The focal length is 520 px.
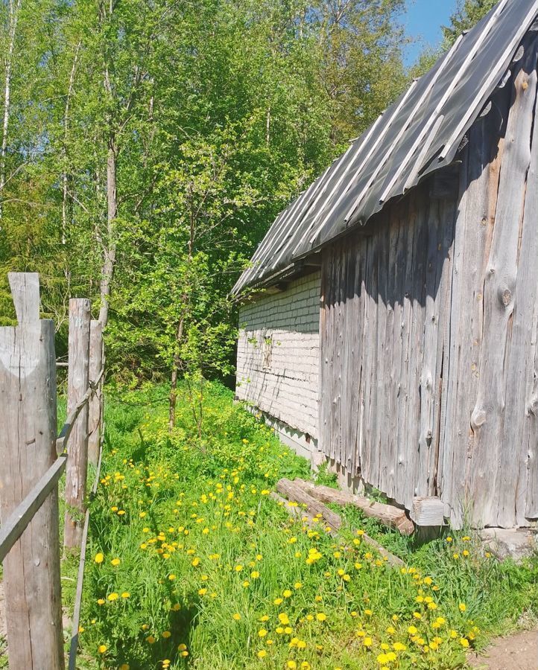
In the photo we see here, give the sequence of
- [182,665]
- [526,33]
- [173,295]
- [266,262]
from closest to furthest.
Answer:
1. [182,665]
2. [526,33]
3. [173,295]
4. [266,262]

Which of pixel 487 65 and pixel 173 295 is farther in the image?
pixel 173 295

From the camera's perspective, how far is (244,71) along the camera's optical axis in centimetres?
1934

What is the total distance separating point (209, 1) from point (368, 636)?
18.4 m

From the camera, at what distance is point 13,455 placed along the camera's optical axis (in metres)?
2.06

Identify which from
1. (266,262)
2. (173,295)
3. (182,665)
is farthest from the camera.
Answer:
(266,262)

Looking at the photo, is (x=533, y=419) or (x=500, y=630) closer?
(x=500, y=630)

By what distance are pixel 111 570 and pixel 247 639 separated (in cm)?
128

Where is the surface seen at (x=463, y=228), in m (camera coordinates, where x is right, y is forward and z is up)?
(1.50, 4.02, 0.82)

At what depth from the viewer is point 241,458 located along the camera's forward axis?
706 cm

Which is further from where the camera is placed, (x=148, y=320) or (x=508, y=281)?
(x=148, y=320)

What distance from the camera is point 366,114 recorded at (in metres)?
23.1

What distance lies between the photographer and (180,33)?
1634 centimetres

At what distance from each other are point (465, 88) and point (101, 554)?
445 centimetres

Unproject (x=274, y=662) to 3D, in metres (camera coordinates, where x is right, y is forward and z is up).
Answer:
(0.03, 3.15, -1.98)

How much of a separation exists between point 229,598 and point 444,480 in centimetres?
186

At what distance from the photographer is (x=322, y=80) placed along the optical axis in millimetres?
22828

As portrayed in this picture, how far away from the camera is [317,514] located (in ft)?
16.5

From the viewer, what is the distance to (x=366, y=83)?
2314 cm

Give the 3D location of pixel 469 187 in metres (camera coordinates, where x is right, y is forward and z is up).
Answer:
(1.55, 4.05, 1.14)

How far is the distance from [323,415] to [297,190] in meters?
13.9

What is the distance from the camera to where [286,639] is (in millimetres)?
3363

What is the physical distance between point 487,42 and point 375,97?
2004 cm
